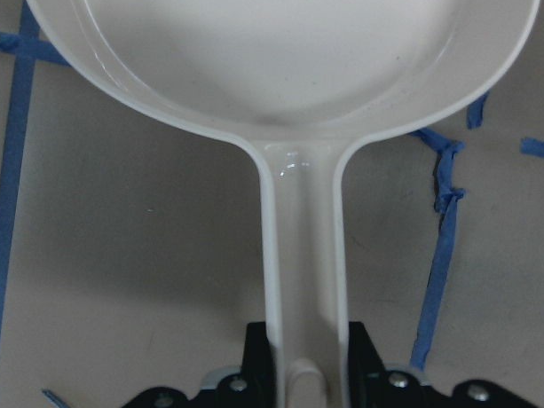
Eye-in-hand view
Question: How big is the depth gap between the spot at pixel (435, 320) and the spot at pixel (102, 75) in cm?
Answer: 6.8cm.

Question: How big is the depth gap between the spot at pixel (372, 255) and the spot at pixel (92, 31) in cm?
Answer: 4.6cm.

Question: What's the distance between the spot at pixel (435, 320) and the spot at pixel (510, 98) in cm?
Answer: 13.1cm.

Question: Say the depth of the spot at pixel (459, 330). Answer in cm.
Answer: 23.6cm.

Question: How far is it from the spot at pixel (92, 31) over to the spot at pixel (372, 255) in cm?
Answer: 17.8cm.

Question: Please compute the straight-line distance between the spot at pixel (398, 333) and the spot at pixel (102, 75). Answer in cm.
Answer: 20.0cm.

Question: Could you estimate how far the spot at pixel (510, 98) is from the camera in cm?
Answer: 22.6cm.

